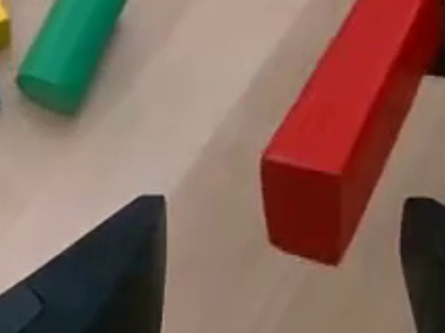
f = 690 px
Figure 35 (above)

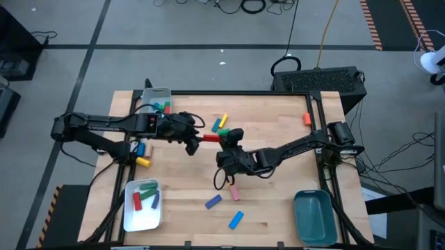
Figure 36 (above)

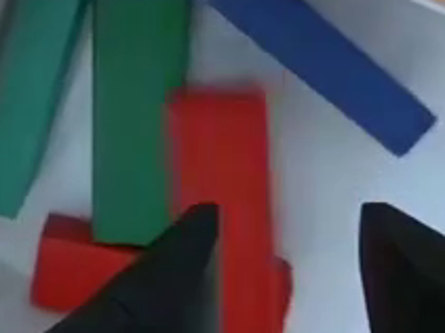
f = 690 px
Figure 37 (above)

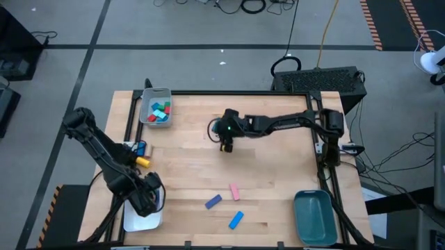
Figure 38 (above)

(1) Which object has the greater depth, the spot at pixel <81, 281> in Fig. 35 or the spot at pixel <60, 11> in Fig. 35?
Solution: The spot at pixel <60, 11> in Fig. 35, it's more distant.
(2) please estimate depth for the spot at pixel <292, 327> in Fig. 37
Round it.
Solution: Roughly 23 cm from the viewpoint.
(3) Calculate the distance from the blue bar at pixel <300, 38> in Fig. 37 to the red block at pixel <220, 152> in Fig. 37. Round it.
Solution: I get 4 cm.
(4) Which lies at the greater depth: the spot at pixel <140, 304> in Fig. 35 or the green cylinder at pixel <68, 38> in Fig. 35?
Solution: Probably the green cylinder at pixel <68, 38> in Fig. 35.
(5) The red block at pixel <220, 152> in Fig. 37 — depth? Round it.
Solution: Close to 18 cm.
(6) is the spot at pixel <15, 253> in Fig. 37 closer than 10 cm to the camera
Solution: nope
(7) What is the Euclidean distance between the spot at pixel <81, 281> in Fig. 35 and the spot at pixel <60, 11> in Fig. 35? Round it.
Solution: Roughly 24 cm.
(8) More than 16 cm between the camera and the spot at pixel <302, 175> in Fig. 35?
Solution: nope
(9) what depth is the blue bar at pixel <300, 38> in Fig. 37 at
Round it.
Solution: Around 16 cm.
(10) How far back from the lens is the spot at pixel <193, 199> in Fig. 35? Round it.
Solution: Close to 31 cm.
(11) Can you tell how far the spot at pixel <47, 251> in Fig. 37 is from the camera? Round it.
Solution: Around 20 cm.
